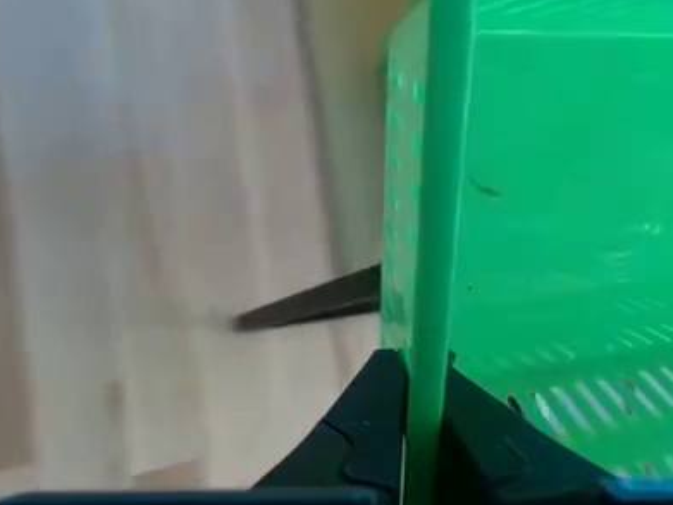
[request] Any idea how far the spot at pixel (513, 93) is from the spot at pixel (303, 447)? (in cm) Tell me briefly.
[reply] distance from the spot at pixel (513, 93) to the spot at pixel (303, 447) is roughly 15.0cm
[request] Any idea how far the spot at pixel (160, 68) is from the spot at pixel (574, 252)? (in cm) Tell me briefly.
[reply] distance from the spot at pixel (160, 68) to the spot at pixel (574, 252) is roughly 27.6cm
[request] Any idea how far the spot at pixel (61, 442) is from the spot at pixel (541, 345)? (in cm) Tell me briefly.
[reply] distance from the spot at pixel (61, 442) to the spot at pixel (541, 345) is roughly 24.6cm
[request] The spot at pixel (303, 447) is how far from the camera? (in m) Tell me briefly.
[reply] From the viewpoint of this photo, the spot at pixel (303, 447) is 0.067m away.
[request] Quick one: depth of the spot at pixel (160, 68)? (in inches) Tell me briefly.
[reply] The spot at pixel (160, 68) is at a depth of 14.1in.
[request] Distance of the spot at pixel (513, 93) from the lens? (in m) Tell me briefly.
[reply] From the viewpoint of this photo, the spot at pixel (513, 93) is 0.182m away.
